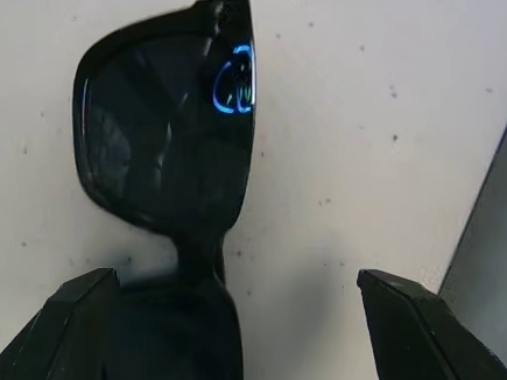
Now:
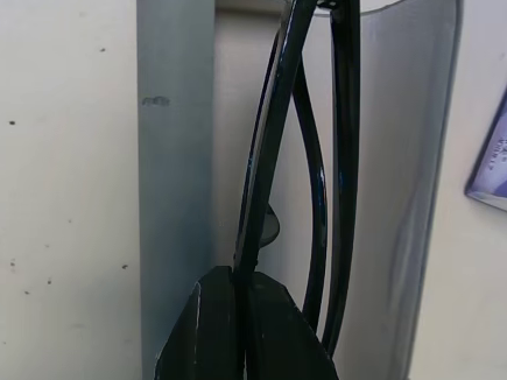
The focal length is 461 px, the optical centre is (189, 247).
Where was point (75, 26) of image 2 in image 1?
[496, 73]
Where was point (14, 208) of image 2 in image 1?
[385, 216]
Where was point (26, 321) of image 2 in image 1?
[348, 315]
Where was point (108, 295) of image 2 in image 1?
hidden
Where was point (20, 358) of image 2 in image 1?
[329, 346]
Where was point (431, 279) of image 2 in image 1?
out of view
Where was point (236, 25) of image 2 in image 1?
out of view
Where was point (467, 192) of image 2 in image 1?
out of view
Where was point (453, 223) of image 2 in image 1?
out of view
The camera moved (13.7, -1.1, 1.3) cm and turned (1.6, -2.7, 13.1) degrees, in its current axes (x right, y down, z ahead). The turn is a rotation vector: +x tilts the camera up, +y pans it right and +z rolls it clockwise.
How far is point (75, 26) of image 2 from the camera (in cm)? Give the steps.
In image 1: (496, 73)
Lens distortion: small
Without the rotation = (496, 73) rotated by (-1.6, 2.7, -13.1) degrees = (477, 14)
Parallax in x = 477 − 75 = 402 px
Pixels from centre = 477 − 189 = 288 px
Depth = (focal length × move right − pixels from centre × move ahead) / parallax = (461 × 13.7 − 288 × 1.3) / 402 = (6315.7 − 374.4) / 402 = 5941.3 / 402 = 14.8 cm
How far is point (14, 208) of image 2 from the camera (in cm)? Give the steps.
In image 1: (385, 216)
Lens distortion: small
Without the rotation = (385, 216) rotated by (-1.6, 2.7, -13.1) degrees = (399, 181)
Parallax in x = 399 − 14 = 385 px
Pixels from centre = 399 − 189 = 210 px
Depth = (focal length × move right − pixels from centre × move ahead) / parallax = (461 × 13.7 − 210 × 1.3) / 385 = (6315.7 − 273) / 385 = 6042.7 / 385 = 15.7 cm
